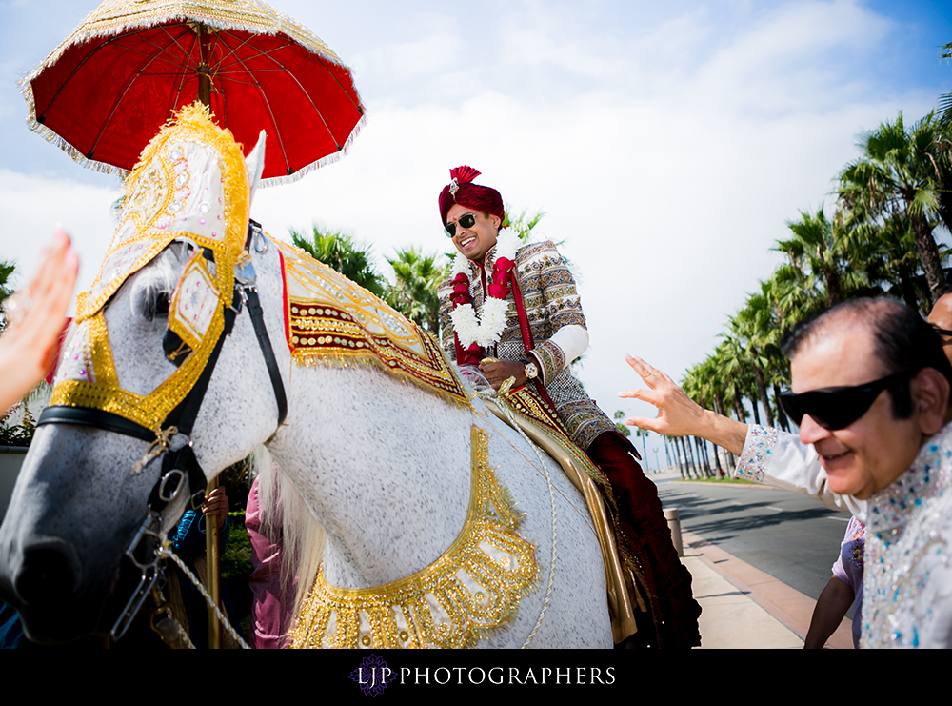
Distance (the umbrella rib at (284,69), the pink garment at (266,581)) (m): 1.52
estimated depth of the maroon trousers (m): 1.44
the pink garment at (266,581) camera distance (m): 1.76
